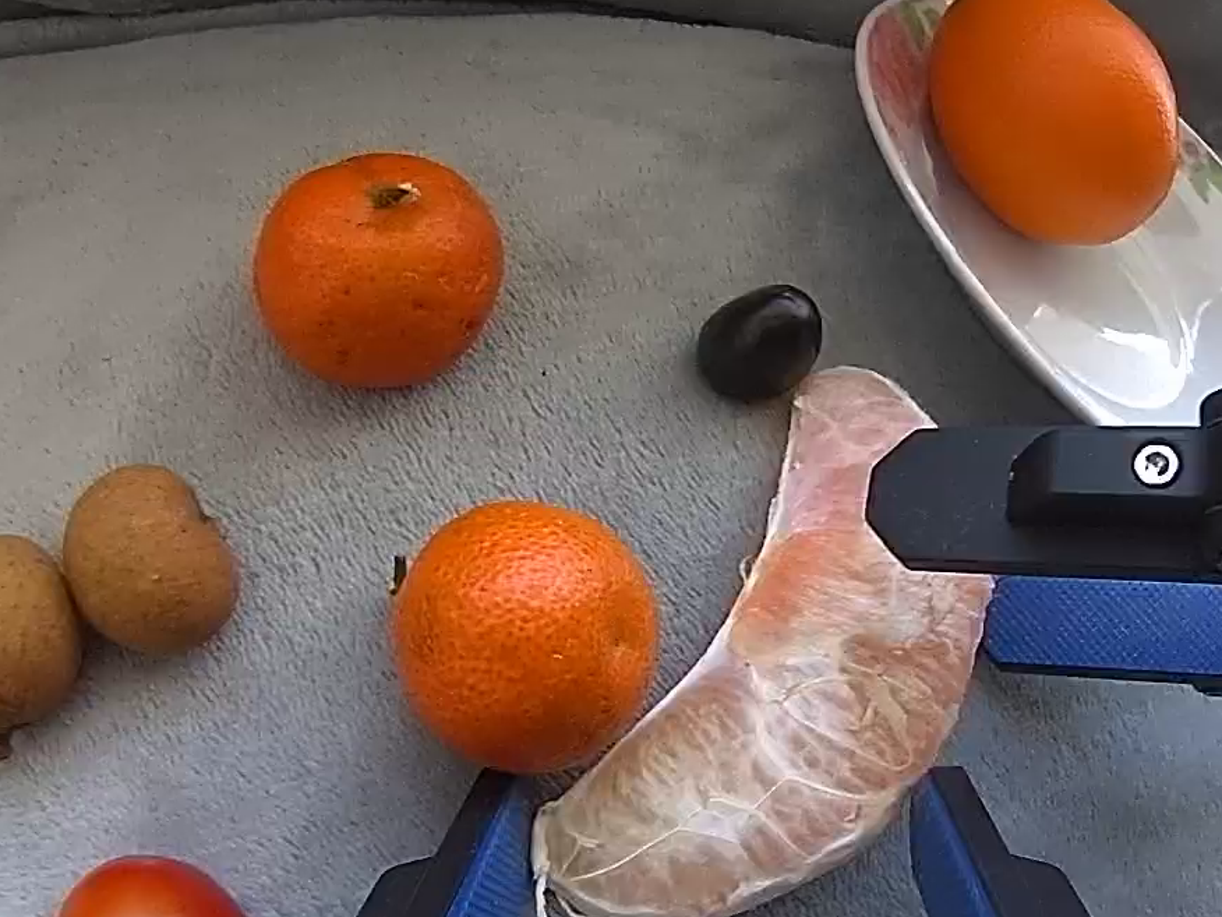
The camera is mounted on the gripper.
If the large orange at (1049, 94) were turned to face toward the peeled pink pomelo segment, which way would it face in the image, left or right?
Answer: left
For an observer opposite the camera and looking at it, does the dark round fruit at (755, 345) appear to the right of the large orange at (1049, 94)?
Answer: yes
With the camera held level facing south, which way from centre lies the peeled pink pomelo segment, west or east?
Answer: west
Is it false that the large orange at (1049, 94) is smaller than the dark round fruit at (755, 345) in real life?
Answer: yes
